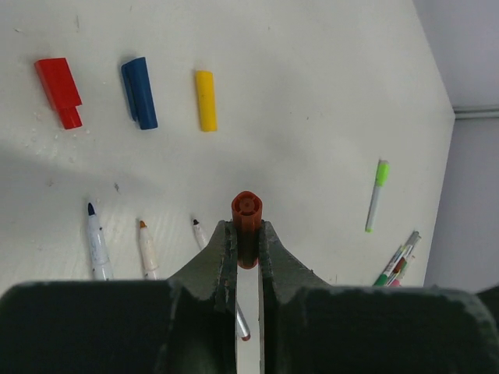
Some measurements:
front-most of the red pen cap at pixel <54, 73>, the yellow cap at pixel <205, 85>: red pen cap
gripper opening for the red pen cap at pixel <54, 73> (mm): 14
